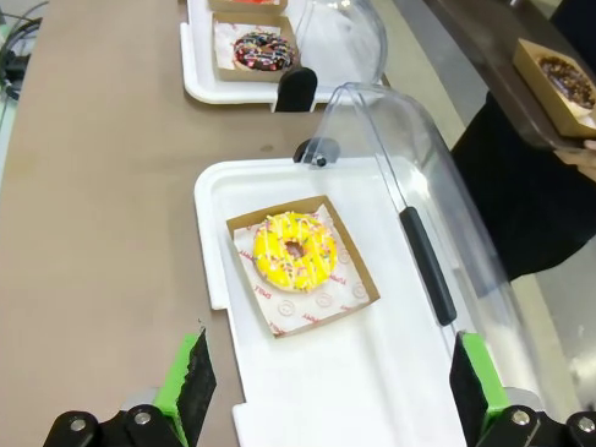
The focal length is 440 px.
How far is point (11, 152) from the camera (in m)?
0.474
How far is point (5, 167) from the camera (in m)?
0.462
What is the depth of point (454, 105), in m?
2.265
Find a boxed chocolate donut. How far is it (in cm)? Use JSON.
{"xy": [255, 45], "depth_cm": 62.6}
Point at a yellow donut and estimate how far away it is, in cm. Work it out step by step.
Location: (293, 244)
Edge pixels: (253, 251), (335, 251)
Apparent size = 335 - 253 = 82 px
True size ≈ 9.2 cm
Distance from the camera = focal length * true size / apparent size = 440 * 9.2 / 82 = 49.4 cm
